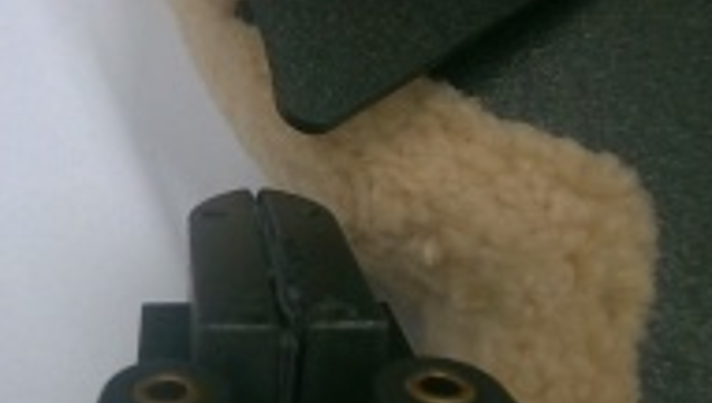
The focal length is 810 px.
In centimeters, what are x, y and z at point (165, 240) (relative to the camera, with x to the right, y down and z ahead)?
(-3.1, 0.6, 12.8)

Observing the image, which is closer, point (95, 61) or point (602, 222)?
point (602, 222)

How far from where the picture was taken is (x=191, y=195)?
131 millimetres

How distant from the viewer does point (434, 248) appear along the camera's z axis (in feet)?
0.34

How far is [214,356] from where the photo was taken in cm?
7.6

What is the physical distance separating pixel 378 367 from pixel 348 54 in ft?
0.12

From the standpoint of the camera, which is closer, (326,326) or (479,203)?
(326,326)

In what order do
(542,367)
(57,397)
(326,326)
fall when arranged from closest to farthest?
1. (326,326)
2. (542,367)
3. (57,397)

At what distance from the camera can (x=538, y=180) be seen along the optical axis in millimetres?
105

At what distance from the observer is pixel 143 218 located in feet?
0.42

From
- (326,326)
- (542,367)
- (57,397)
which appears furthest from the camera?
(57,397)

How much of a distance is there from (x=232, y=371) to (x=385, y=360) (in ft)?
0.05

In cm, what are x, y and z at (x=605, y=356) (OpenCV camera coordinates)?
(2.8, 1.8, 10.0)

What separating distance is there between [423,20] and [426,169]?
18 mm

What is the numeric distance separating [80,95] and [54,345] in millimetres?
43

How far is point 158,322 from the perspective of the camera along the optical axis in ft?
0.29

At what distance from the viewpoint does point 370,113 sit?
106 mm

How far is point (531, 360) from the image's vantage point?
9.9 centimetres

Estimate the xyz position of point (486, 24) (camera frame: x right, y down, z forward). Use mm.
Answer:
(15, -22, 104)

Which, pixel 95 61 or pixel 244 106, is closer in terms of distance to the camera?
pixel 244 106

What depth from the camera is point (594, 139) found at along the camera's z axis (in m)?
0.11

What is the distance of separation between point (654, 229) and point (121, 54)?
0.09 metres

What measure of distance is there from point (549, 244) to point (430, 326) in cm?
2.3
